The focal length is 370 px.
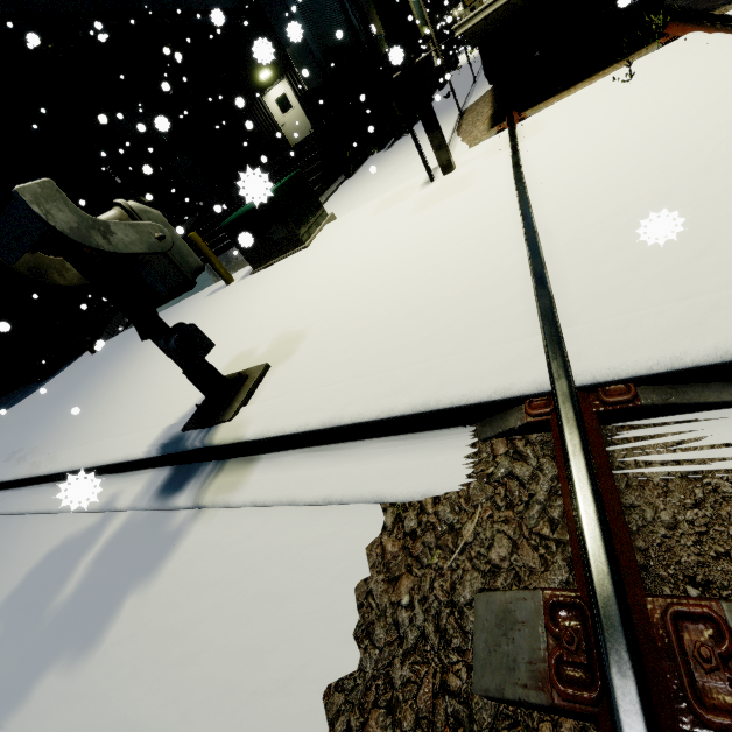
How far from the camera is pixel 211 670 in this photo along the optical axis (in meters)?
1.82

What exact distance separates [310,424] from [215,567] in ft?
3.45

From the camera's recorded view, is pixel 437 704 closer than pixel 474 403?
Yes

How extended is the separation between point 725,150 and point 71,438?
746cm

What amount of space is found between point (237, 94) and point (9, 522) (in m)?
20.3

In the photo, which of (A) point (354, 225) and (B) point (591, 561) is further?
(A) point (354, 225)

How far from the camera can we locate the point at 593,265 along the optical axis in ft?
7.07

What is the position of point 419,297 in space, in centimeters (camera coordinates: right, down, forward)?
(42, -54, 297)

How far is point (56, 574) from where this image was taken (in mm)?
3275

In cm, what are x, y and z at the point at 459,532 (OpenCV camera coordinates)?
(41, 72, 162)

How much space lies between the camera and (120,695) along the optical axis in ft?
6.53

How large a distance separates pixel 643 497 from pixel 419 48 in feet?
95.7

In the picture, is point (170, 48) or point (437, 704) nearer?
point (437, 704)

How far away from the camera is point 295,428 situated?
2496mm

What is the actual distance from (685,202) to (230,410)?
3373mm

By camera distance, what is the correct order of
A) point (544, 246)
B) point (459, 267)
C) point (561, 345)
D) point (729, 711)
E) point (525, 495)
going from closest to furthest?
point (729, 711)
point (525, 495)
point (561, 345)
point (544, 246)
point (459, 267)

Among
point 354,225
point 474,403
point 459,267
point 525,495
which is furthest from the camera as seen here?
point 354,225

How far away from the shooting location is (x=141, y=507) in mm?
3248

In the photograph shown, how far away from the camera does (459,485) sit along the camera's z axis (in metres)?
1.79

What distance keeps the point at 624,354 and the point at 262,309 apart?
436cm

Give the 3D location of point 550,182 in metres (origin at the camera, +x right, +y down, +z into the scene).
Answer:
(1.64, -1.63, 3.30)

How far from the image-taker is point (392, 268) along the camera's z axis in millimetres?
3728

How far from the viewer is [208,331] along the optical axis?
578cm
